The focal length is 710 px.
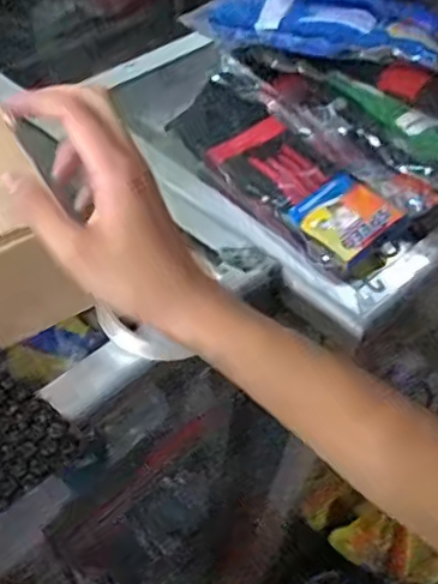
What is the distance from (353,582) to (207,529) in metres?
0.245

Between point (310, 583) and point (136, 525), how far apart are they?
0.955 ft

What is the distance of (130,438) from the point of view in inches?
43.68

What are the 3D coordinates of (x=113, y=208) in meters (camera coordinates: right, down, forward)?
(-0.052, -0.040, 0.353)

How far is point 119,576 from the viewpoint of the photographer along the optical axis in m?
1.056

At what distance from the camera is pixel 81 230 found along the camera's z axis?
1.155 feet

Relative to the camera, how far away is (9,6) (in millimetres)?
1933

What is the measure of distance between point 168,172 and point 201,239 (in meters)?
0.101

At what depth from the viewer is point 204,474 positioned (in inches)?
43.82

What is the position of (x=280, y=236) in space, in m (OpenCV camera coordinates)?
(0.048, -0.042, 0.567)

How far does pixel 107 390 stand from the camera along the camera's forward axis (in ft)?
1.517

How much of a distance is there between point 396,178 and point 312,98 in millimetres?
109

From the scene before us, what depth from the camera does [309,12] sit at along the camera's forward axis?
647 mm

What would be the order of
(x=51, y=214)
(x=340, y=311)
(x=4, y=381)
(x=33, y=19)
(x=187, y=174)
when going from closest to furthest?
(x=51, y=214) < (x=4, y=381) < (x=340, y=311) < (x=187, y=174) < (x=33, y=19)

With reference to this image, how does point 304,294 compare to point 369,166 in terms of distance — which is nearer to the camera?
point 304,294

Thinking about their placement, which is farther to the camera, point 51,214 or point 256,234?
point 256,234

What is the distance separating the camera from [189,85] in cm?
67.4

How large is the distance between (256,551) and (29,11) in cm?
156.0

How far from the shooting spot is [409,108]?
627mm

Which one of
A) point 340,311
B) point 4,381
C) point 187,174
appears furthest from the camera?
point 187,174

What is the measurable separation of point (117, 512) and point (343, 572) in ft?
1.221

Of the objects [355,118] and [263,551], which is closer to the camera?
[355,118]

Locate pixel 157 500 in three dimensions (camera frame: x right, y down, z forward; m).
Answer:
(-0.098, 0.335, 1.100)
